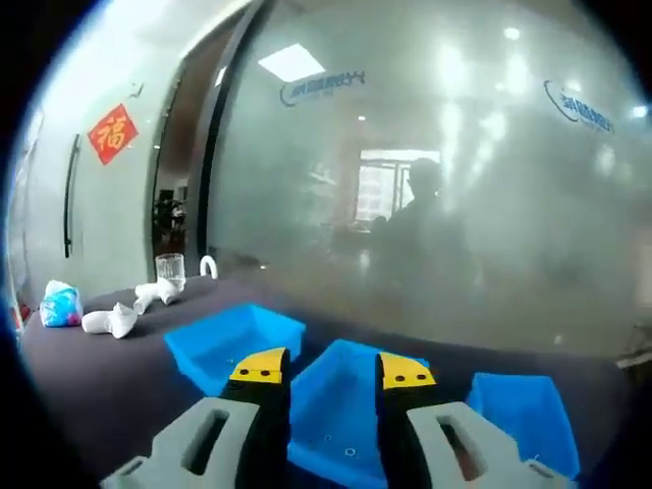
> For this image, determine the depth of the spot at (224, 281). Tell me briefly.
The spot at (224, 281) sits 55.5 cm from the camera.
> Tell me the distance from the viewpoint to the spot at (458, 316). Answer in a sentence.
Looking through the camera, the spot at (458, 316) is about 34.4 cm away.
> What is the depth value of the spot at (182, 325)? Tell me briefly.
The depth of the spot at (182, 325) is 29.8 cm.
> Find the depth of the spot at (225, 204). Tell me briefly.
The spot at (225, 204) is at a depth of 60.2 cm.
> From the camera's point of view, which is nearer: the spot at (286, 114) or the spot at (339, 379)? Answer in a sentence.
From the camera's viewpoint, the closer of the spot at (286, 114) and the spot at (339, 379) is the spot at (339, 379).
